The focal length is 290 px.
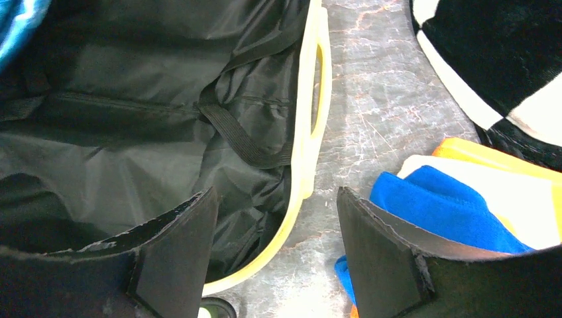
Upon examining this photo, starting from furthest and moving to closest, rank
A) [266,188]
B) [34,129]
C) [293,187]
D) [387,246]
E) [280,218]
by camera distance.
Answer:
[34,129]
[266,188]
[280,218]
[293,187]
[387,246]

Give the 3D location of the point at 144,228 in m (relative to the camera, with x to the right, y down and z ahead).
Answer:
(-0.043, 0.022, 0.091)

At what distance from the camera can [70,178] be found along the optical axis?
302mm

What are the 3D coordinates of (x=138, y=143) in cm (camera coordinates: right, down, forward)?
(-15.3, -1.8, 31.0)

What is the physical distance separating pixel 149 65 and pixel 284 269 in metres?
0.300

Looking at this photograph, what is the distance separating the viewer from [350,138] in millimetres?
352

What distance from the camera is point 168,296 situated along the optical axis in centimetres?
8.3

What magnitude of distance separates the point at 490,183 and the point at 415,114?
0.382 ft

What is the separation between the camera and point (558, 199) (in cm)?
29.9

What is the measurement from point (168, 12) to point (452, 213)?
0.414 m

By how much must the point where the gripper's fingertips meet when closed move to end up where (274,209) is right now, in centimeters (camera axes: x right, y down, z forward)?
(-0.4, 3.2, 13.3)

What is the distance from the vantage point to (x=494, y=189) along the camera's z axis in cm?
29.6

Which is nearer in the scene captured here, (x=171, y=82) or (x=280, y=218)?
(x=280, y=218)

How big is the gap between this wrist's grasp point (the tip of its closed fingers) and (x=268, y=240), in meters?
0.080

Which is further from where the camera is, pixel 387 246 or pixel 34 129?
pixel 34 129

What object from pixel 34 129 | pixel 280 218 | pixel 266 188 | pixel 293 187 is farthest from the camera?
pixel 34 129

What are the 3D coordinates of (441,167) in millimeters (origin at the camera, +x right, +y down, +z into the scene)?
(172, 8, 301)

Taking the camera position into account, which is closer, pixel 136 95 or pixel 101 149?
pixel 101 149

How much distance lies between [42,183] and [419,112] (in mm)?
449

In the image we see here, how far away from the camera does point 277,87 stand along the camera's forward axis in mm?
323

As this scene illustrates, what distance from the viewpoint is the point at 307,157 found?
0.755ft

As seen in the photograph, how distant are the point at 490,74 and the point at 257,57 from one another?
0.265 meters

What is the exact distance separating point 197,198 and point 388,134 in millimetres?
293

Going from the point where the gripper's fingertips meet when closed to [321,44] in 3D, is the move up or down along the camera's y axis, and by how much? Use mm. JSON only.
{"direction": "up", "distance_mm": 138}

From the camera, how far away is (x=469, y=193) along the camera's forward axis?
0.872ft

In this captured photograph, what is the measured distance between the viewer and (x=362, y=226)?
0.339 ft

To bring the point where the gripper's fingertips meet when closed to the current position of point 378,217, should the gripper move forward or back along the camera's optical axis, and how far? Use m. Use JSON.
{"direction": "back", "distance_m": 0.050}
